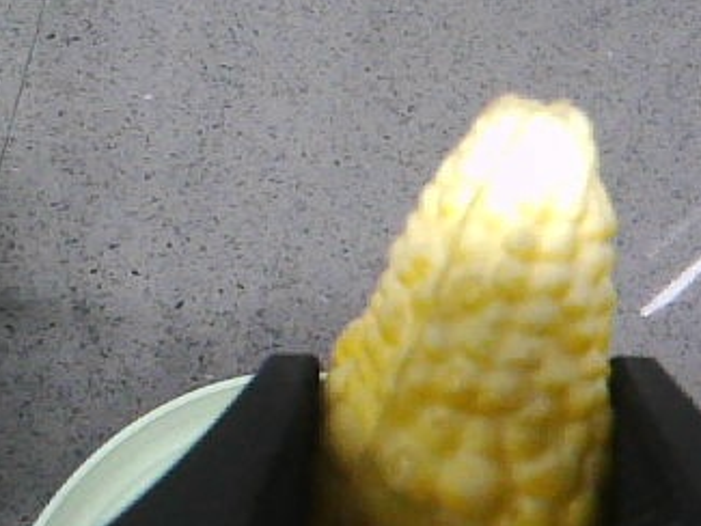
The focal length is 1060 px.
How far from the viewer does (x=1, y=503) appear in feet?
1.333

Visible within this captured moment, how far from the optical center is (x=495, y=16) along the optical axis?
0.517 meters

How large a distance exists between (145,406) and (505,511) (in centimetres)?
33.6

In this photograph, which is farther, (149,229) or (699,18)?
(699,18)

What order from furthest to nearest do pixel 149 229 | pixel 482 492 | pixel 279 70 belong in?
pixel 279 70, pixel 149 229, pixel 482 492

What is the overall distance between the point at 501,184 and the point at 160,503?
0.135 feet

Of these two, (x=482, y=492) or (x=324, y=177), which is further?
(x=324, y=177)

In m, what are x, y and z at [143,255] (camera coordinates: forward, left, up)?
(0.445, 0.083, 0.004)

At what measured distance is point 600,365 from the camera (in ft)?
0.348

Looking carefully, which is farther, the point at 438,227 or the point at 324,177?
the point at 324,177

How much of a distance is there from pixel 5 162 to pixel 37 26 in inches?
2.59

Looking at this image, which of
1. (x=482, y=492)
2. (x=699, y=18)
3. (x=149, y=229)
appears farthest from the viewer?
(x=699, y=18)

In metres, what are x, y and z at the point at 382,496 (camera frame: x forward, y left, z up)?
(0.107, -0.003, -0.023)

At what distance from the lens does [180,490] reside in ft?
0.297

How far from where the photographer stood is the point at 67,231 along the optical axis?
17.44 inches

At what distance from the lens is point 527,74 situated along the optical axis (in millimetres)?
509

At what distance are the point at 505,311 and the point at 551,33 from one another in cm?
44.3

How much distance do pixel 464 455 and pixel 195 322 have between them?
344mm

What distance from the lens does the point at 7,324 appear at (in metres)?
0.427

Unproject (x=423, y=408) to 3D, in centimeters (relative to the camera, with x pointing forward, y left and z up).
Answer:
(10.5, -0.7, -1.4)

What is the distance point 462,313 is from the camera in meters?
0.103

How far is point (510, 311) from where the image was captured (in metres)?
0.101
